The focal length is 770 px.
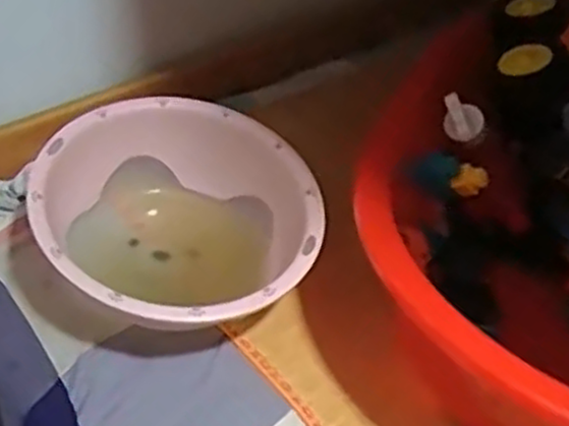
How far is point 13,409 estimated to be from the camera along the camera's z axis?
776 mm

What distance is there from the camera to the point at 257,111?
1.106 m

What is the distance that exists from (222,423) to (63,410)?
0.545ft

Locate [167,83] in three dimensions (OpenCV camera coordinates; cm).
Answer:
(-16.7, -18.3, 107.6)

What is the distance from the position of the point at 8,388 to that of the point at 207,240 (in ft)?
0.901

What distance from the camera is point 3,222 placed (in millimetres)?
875

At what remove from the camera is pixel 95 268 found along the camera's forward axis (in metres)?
0.854

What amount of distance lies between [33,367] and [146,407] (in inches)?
5.36

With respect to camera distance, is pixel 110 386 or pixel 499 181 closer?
pixel 110 386

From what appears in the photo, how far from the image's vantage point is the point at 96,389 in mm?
766

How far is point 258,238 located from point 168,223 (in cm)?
10.7

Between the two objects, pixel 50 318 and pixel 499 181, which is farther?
pixel 499 181

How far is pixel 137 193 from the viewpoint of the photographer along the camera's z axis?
0.901 meters

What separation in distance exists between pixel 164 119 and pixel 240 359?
292 millimetres

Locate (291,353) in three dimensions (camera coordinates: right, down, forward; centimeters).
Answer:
(0.5, 14.6, 80.8)

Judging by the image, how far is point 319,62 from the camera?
1.219 m

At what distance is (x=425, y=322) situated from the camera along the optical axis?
71.5cm

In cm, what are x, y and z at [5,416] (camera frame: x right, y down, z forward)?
(-29.5, 21.6, 78.1)

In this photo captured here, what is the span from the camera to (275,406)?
766 mm

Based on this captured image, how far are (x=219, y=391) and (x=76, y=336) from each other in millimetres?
164
